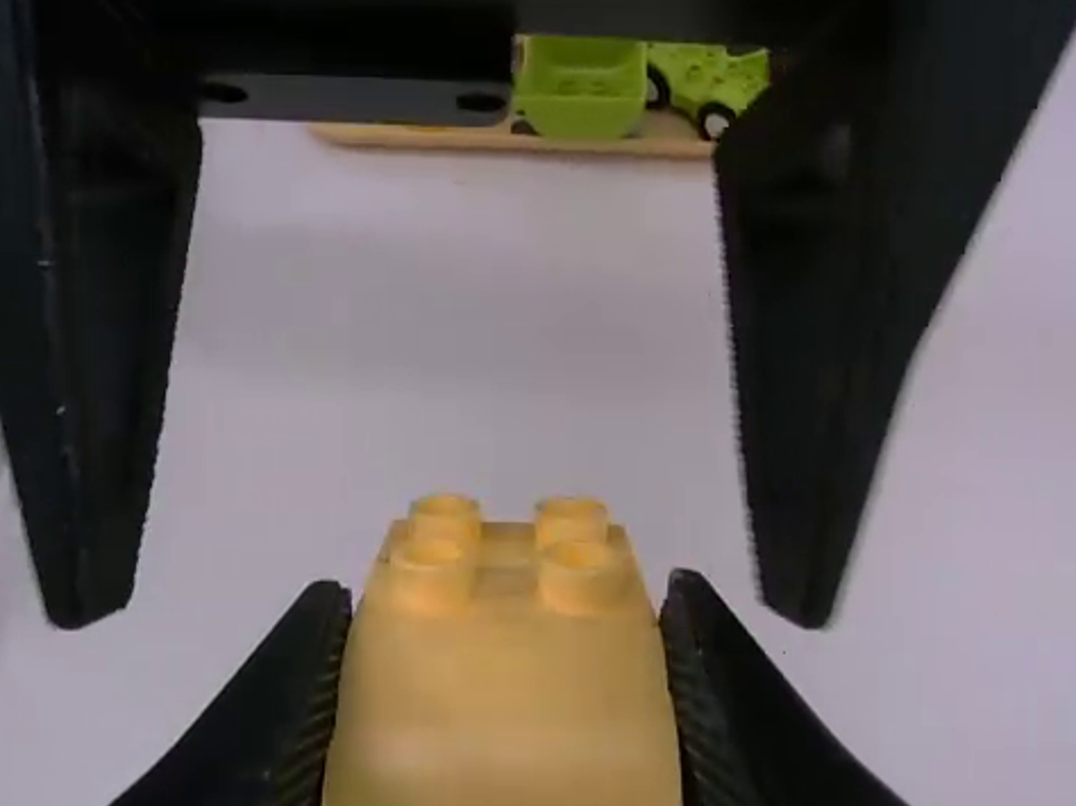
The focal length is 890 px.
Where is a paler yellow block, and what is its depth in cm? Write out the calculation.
Pixel: (505, 709)
Edges: (343, 665), (663, 665)
Apparent size = 663 − 343 = 320 px
Real size ≈ 2.9 cm
Depth = focal length × real size / apparent size = 890 × 2.9 / 320 = 8.1 cm
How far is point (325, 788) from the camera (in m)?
0.074
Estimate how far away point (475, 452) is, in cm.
39.0
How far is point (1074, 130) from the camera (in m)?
0.485
